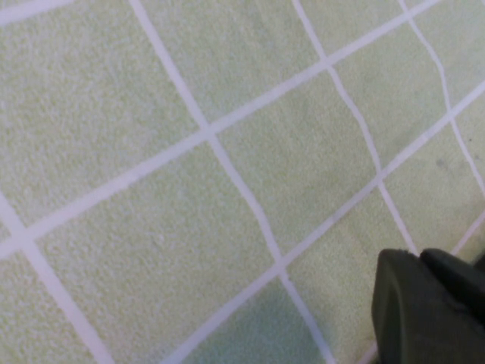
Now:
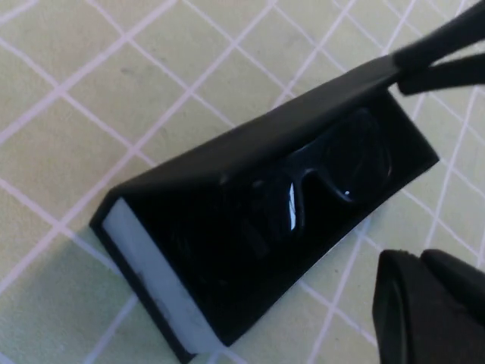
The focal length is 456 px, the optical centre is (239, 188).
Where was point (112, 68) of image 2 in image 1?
[430, 156]
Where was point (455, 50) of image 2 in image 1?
moved
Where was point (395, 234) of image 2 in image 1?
out of view
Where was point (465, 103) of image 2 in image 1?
out of view
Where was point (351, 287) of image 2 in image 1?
out of view
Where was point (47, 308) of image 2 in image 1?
out of view
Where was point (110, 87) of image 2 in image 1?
[423, 184]
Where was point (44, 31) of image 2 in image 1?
[379, 83]
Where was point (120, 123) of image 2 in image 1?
[424, 239]
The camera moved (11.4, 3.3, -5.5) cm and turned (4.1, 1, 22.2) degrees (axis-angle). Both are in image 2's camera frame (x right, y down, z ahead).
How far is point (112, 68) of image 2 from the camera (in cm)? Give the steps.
In image 1: (430, 156)
Lens distortion: small
With the camera's turn undone = (430, 156) rotated by (-4.1, -1, -22.2) degrees = (400, 121)
Shift in x = 400 − 112 = 288 px
Pixels from centre = 400 − 239 = 161 px
Depth = (focal length × move right − pixels from centre × move ahead) / shift = (456 × 11.4 − 161 × (-5.5)) / 288 = (5198.4 − (-885.5)) / 288 = 6083.9 / 288 = 21.1 cm
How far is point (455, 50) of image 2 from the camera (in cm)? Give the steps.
In image 1: it moved, so can't triangulate
Estimated depth ≈ 12.6 cm
